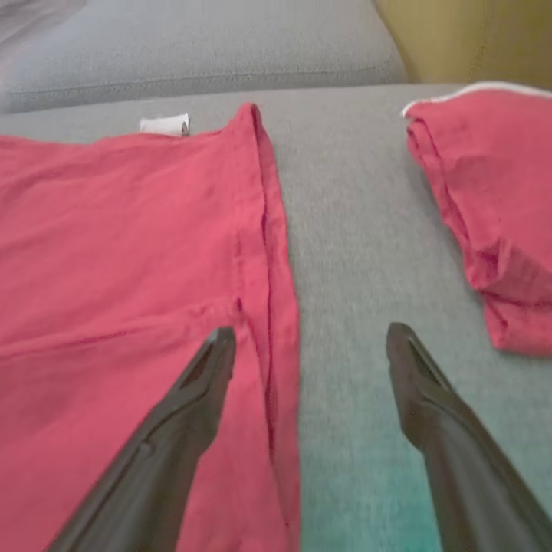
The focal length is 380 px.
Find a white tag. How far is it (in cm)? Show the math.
Position in the image: (167, 125)
Edges: (139, 125), (188, 125)
Apparent size = 188 - 139 = 49 px
Actual size ≈ 3.4 cm
Depth = focal length · actual size / apparent size = 380 · 3.4 / 49 = 26.4 cm
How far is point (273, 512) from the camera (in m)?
0.104
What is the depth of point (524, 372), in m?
0.140
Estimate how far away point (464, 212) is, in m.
0.168
